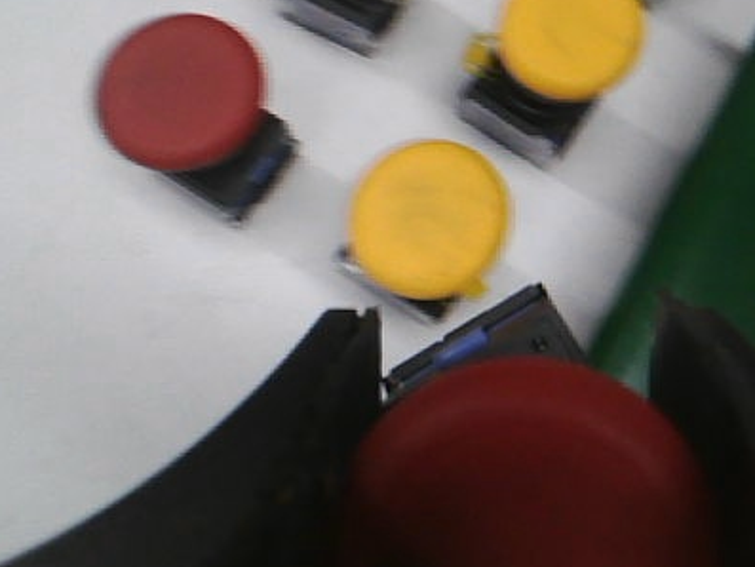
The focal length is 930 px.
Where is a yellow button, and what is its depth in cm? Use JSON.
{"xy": [428, 208], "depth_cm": 21.6}
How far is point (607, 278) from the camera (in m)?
0.294
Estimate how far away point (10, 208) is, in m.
0.276
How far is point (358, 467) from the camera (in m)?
0.103
